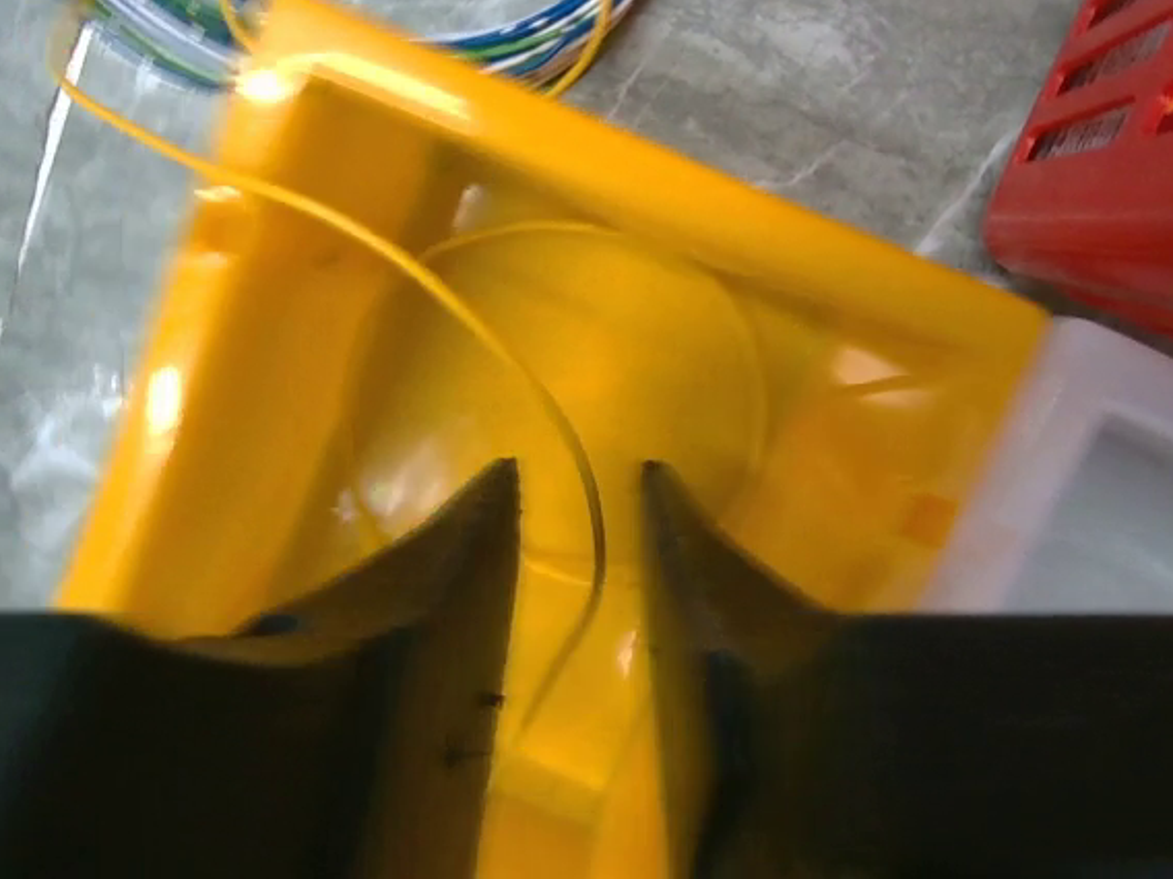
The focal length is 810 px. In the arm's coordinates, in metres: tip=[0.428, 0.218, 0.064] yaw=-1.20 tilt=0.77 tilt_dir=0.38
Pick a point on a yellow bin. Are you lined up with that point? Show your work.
Yellow bin: pixel (822, 378)
Where the gripper would land if lowered vertically: (588, 435)
Gap right in the picture: about 0.056 m
Gap up in the picture: about 0.014 m
Picture right, in the arm's axes = (cos(yaw), sin(yaw)) = (cos(-1.20), sin(-1.20)) = (0.362, -0.932)
Picture up, in the arm's axes = (-sin(yaw), cos(yaw)) = (0.932, 0.362)
Move = gap right * picture right + gap up * picture up = 0.056 * (0.362, -0.932) + 0.014 * (0.932, 0.362) = (0.033, -0.047) m
Target = tip + move = (0.428, 0.218) + (0.033, -0.047) = (0.461, 0.171) m
Length of the move = sqrt(0.033^2 + (-0.047)^2) = 0.057 m
Lined up (within 0.02 m)? 0.057 >= 0.02, so no
